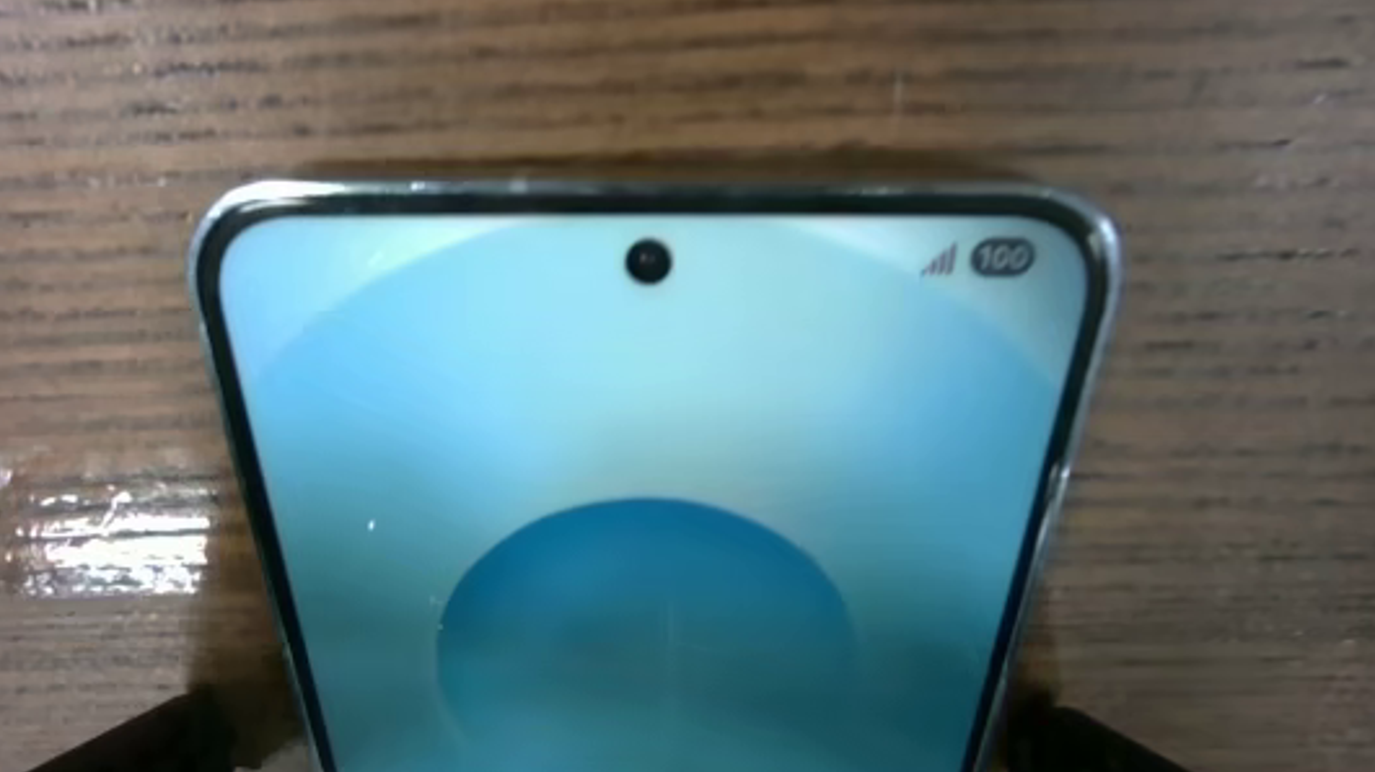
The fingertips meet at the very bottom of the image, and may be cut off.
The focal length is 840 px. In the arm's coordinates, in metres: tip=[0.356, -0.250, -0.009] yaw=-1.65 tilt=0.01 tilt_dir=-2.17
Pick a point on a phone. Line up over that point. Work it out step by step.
Phone: at (653, 423)
Spot straight below the gripper: (627, 745)
Gap right in the image ≈ 0.002 m
Gap up in the image ≈ 0.042 m
Image right, in the arm's axes = (cos(yaw), sin(yaw)) = (cos(-1.65), sin(-1.65)) = (-0.079, -0.997)
Image up, in the arm's axes = (-sin(yaw), cos(yaw)) = (0.997, -0.079)
Move = gap right × image right + gap up × image up = 0.002 × (-0.079, -0.997) + 0.042 × (0.997, -0.079) = (0.042, -0.005) m
Goal = tip + move = (0.356, -0.250) + (0.042, -0.005) = (0.398, -0.255) m
Distance to move = √(0.042² + (-0.005)²) = 0.042 m
Lined up already (within 0.02 m)? 0.042 ≥ 0.02, so no
